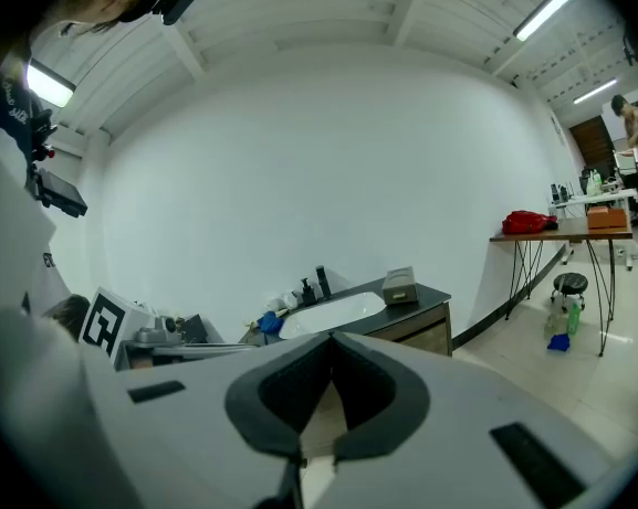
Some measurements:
| the point at (x=457, y=348) camera distance | 935 mm. |
| the point at (x=429, y=170) z-depth | 880 mm. |
| the point at (x=361, y=200) camera depth | 882 mm. |
| the point at (x=405, y=152) depth value | 875 mm. |
| the point at (x=376, y=180) depth value | 878 mm. |
| the point at (x=177, y=234) observed depth | 880 mm. |
